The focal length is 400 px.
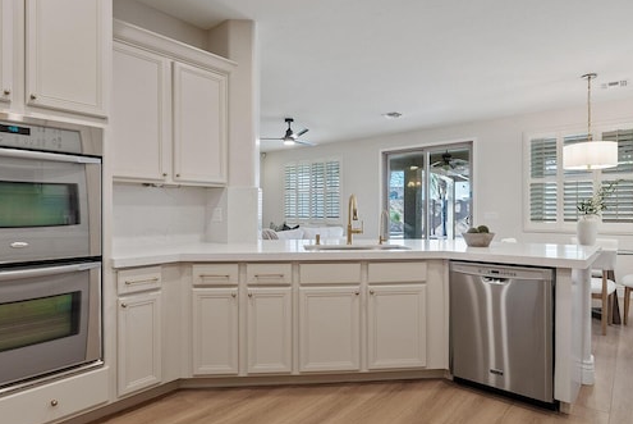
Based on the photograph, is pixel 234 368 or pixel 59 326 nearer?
pixel 59 326

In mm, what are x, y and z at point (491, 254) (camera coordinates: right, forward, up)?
(1088, 2490, -264)

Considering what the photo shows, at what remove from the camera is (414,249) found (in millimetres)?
2827

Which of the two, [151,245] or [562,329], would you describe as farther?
[151,245]

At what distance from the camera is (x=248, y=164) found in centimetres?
329

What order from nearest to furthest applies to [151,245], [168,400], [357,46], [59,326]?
[59,326]
[168,400]
[151,245]
[357,46]

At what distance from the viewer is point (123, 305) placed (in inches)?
89.5

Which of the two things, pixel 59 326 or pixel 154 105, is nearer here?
pixel 59 326

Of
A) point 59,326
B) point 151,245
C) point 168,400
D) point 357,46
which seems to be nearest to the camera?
point 59,326

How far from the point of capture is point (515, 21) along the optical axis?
322 cm

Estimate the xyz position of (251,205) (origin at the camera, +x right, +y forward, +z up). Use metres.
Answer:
(-0.53, 3.29, 0.05)

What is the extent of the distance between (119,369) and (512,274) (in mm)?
2335

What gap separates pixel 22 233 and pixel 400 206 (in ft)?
21.4

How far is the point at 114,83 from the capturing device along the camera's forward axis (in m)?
2.61

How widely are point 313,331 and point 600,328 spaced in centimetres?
322

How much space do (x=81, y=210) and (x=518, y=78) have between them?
449 cm

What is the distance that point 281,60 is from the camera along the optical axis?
4.08 metres

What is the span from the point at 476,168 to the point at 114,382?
232 inches

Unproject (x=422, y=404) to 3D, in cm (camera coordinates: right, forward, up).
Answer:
(64, 240, -116)

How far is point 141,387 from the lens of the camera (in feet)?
7.69

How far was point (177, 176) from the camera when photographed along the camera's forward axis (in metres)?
2.93

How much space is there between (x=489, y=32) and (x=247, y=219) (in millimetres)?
2560

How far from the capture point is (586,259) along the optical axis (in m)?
2.24
